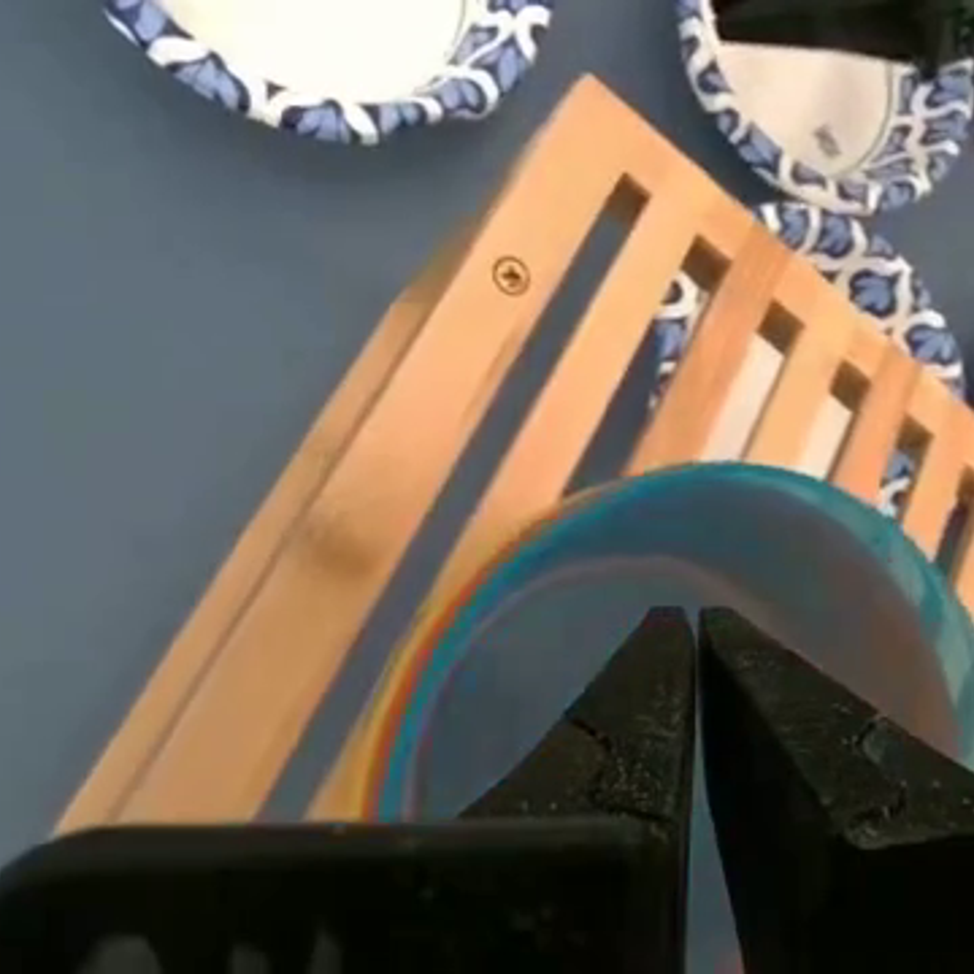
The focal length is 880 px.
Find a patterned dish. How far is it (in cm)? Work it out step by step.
Pixel: (409, 104)
Endpoints: (169, 73), (526, 73)
Size in pixels = 526 - 169 = 357 px
Actual size ≈ 13.2 cm
Depth = focal length × actual size / size in pixels = 880 × 13.2 / 357 = 32.5 cm
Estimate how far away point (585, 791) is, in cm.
6.2
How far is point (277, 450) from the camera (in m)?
0.34
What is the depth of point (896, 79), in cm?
49.4
